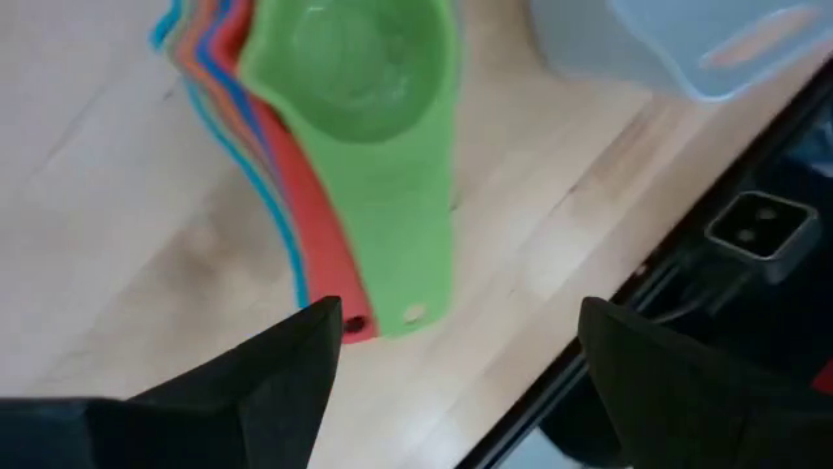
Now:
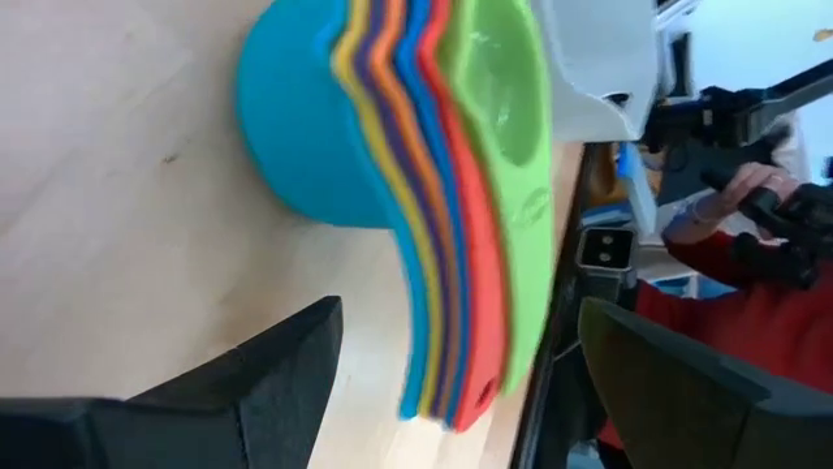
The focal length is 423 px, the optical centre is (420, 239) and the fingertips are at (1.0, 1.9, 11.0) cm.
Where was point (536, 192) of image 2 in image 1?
[401, 166]
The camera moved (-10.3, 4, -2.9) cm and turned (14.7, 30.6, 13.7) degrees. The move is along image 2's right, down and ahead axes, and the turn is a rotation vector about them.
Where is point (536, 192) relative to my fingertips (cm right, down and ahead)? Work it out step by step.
In image 1: (401, 166)
Lens distortion: small
Corrected for the turn = (401, 166) rotated by (-14.7, -30.6, -13.7) degrees = (139, 313)
Disparity in x = 139 - 536 = -397 px
Pixels from centre = 139 - 420 = -281 px
Depth = (focal length * move right - pixels from centre * move ahead) / disparity = (423 * (-10.3) - (-281) * (-2.9)) / (-397) = (-4356.9 - 814.9) / (-397) = -5171.8 / (-397) = 13.0 cm
Right of the camera = (x - centre x) * depth / focal length = (536 - 420) * 13.0 / 423 = 3.6 cm
Down from the camera = (y - centre y) * depth / focal length = (192 - 239) * 13.0 / 423 = -1.4 cm
Offset = (right, down, depth) - fingertips = (3.6, -1.4, 13.0) - (1.0, 1.9, 11.0) = (2.6, -3.3, 2.0) cm
Between the fingers? no
